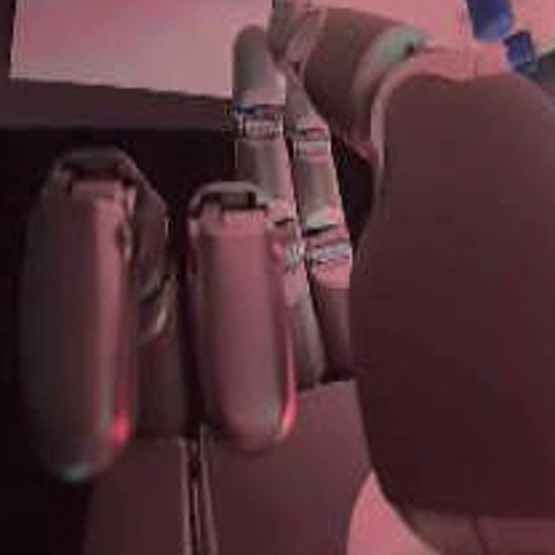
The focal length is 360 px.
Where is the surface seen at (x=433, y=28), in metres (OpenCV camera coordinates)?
(0.097, -0.128, 0.191)

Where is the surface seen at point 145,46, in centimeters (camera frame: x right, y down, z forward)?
(-7.5, -9.1, 17.1)

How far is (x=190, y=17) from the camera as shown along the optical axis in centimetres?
15.4

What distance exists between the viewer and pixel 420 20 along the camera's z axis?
181 mm

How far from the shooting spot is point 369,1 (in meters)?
0.158

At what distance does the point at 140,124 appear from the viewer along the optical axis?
0.978 ft

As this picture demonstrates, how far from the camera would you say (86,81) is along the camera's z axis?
189 millimetres

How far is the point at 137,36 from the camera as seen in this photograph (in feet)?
0.523

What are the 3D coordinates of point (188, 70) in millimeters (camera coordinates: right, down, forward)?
(-60, -97, 207)

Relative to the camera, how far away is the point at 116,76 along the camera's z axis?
19.2cm

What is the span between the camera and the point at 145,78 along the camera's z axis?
0.670 ft

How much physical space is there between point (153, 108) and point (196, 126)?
6.7 centimetres

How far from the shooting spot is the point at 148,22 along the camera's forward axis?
0.150 m
